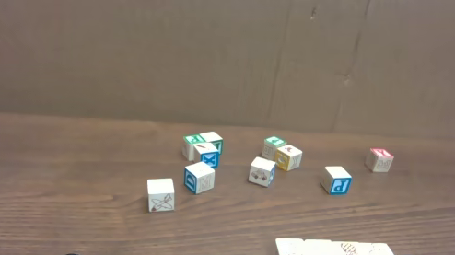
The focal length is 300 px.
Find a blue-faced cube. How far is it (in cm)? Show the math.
Pixel: (336, 180)
Opposite edges: (321, 180), (351, 180)
Size in pixels = 351 - 321 = 30 px
Actual size: about 4.2 cm
Distance = focal length * actual size / size in pixels = 300 * 4.2 / 30 = 42.0 cm
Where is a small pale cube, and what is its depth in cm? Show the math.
Pixel: (261, 176)
Opposite edges: (258, 183), (265, 159)
Size in pixels = sqrt((265 - 258)^2 + (183 - 159)^2) = 25 px
Actual size: about 3.7 cm
Distance = focal length * actual size / size in pixels = 300 * 3.7 / 25 = 44.4 cm
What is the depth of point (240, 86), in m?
0.60
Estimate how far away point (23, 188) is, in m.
0.38
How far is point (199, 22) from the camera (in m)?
0.53
